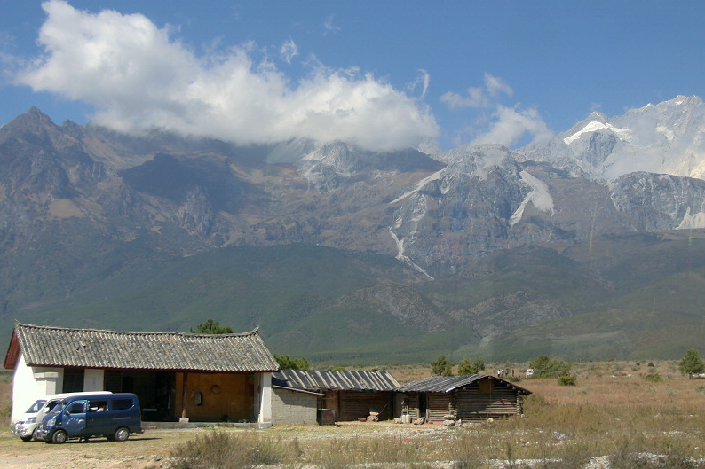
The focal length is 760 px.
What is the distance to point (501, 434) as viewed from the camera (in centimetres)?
3003

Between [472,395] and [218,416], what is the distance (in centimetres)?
1410

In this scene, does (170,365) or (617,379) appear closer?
(170,365)

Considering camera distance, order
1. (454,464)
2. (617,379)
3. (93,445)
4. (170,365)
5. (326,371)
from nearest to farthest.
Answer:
(454,464)
(93,445)
(170,365)
(326,371)
(617,379)

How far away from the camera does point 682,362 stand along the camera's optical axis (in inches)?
3124

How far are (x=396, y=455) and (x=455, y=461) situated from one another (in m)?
2.33

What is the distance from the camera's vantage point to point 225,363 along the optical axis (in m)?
40.2

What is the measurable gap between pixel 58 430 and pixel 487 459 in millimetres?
16464

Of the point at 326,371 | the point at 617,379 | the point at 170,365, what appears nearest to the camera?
the point at 170,365

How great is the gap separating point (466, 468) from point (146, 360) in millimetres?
23160

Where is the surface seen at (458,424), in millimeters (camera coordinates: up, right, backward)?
(-10052, 5600, -40650)

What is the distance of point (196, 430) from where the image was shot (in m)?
36.6

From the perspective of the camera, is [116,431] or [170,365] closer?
[116,431]

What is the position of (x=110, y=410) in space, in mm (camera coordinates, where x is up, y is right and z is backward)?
(-6825, -9395, -29507)

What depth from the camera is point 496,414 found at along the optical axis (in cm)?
4271

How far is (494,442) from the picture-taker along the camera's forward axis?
25.4m

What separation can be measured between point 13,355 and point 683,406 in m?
35.8

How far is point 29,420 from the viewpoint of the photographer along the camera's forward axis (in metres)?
29.9

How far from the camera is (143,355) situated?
3918cm

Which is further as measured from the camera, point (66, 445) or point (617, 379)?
point (617, 379)

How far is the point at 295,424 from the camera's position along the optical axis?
41479 millimetres

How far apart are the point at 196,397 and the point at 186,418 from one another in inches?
97.3

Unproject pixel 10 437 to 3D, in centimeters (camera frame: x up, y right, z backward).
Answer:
(-851, -1433, -3173)
